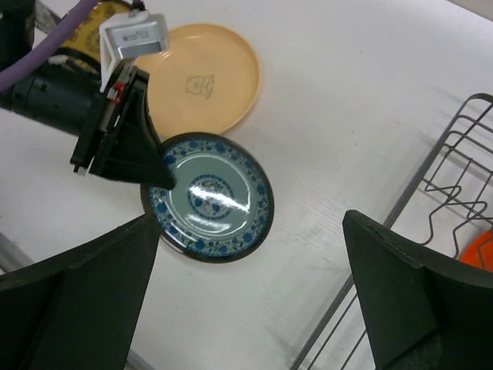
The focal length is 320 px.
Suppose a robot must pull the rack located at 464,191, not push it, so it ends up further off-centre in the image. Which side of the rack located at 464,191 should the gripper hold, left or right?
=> right
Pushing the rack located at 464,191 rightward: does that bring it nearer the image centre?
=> no
